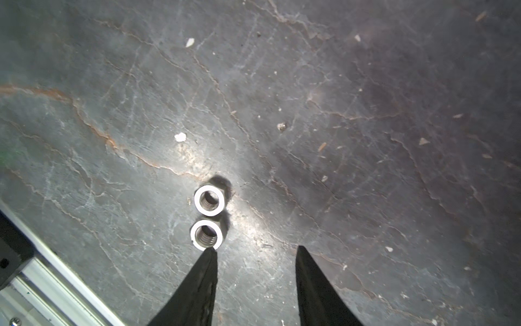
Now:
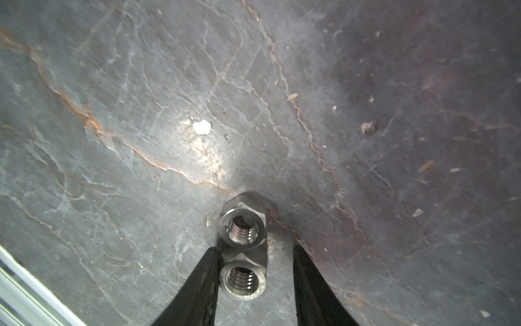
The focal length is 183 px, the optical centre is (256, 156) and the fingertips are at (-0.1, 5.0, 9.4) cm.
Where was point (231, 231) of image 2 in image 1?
[203, 205]
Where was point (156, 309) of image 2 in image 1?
[157, 278]
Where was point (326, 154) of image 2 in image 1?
[259, 146]
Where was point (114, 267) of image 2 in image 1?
[125, 246]
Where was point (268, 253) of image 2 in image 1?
[232, 220]
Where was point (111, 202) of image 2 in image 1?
[123, 195]
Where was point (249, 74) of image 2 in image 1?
[206, 102]
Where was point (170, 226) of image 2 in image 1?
[164, 208]
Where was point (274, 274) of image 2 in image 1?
[239, 236]
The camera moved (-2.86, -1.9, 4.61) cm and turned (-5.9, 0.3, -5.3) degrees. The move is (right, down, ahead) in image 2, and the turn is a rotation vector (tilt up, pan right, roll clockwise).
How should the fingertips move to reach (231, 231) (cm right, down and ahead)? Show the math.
In image 1: (203, 205)
Lens distortion: small
Without the rotation = (203, 205) rotated by (5.9, -0.3, 5.3) degrees = (200, 180)
Disparity in y = 180 − 231 = -51 px
Pixels from centre = 180 − 156 = 24 px
Depth = (focal length × move down − pixels from centre × move ahead) ÷ disparity = (183 × (-1.9) − 24 × 4.61) ÷ (-51) = (-347.7 − 110.64) ÷ (-51) = -458.34 ÷ (-51) = 9.0 cm
Right of the camera ≈ -1.2 cm
Down from the camera ≈ 3.5 cm
From the fingertips = (right, down, depth) − fingertips = (-1.2, 3.5, 9.0) − (-0.1, 5.0, 9.4) = (-1.1, -1.5, -0.4) cm
Is that point where the fingertips would close? maybe
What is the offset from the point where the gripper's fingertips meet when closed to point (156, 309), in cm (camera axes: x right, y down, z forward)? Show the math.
In image 1: (157, 278)
Lens distortion: small
Without the rotation = (157, 278) rotated by (5.9, -0.3, 5.3) degrees = (152, 244)
Disparity in y = 244 − 309 = -65 px
Pixels from centre = 244 − 156 = 88 px
Depth = (focal length × move down − pixels from centre × move ahead) ÷ disparity = (183 × (-1.9) − 88 × 4.61) ÷ (-65) = (-347.7 − 405.68) ÷ (-65) = -753.38 ÷ (-65) = 11.6 cm
Right of the camera ≈ -6.3 cm
Down from the camera ≈ 9.1 cm
From the fingertips = (right, down, depth) − fingertips = (-6.3, 9.1, 11.6) − (-0.1, 5.0, 9.4) = (-6.2, 4.1, 2.2) cm
Is that point where the fingertips would close? no
